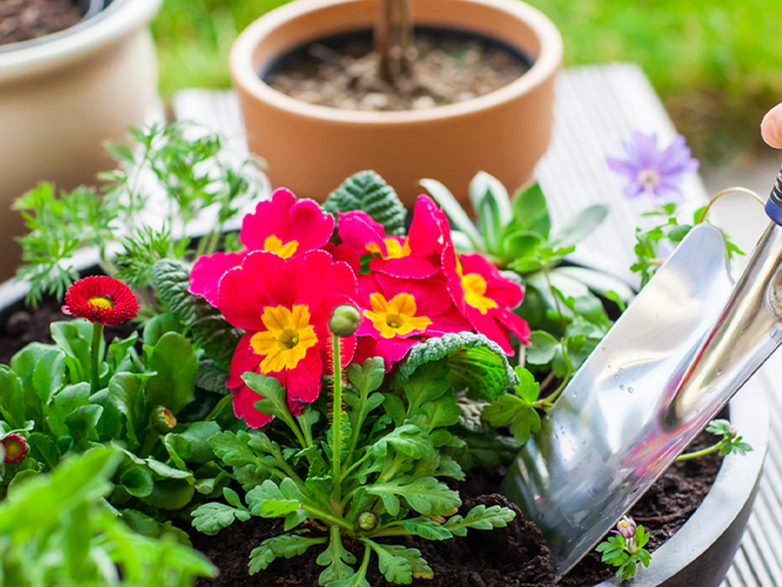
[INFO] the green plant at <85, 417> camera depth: 61.1 centimeters.
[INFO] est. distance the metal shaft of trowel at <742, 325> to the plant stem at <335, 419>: 16.7 centimeters.
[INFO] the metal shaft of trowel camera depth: 60.2 centimeters.
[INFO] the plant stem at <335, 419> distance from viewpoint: 56.7 centimeters.
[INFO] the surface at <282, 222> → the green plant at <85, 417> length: 12.0 centimeters.
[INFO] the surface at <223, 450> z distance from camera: 60.2 centimeters.
